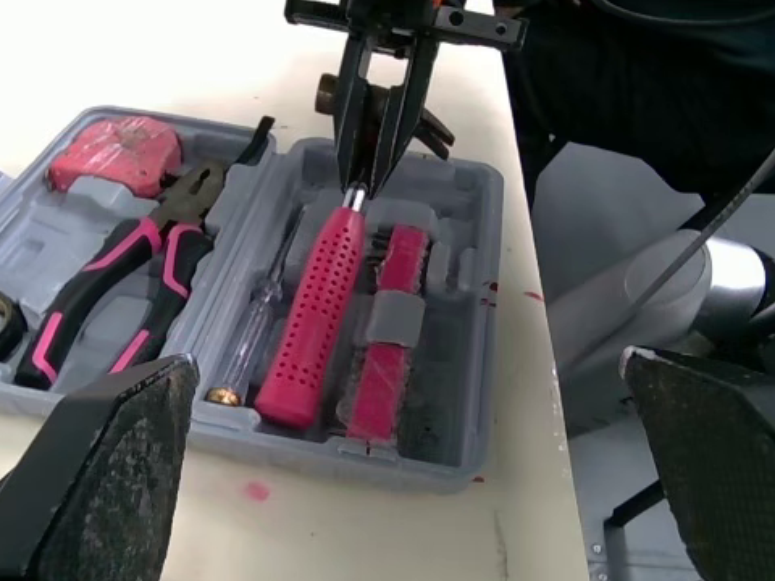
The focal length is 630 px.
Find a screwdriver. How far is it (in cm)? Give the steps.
Position in the image: (293, 389)
Edge pixels: (295, 296), (344, 312)
Apparent span = sqrt((344 - 295)^2 + (312 - 296)^2) = 52 px
Real span ≈ 2.1 cm
Depth = focal length * real span / apparent span = 630 * 2.1 / 52 = 25.4 cm
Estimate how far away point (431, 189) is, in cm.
33.9
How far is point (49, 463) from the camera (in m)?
0.06
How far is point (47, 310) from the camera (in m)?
0.25
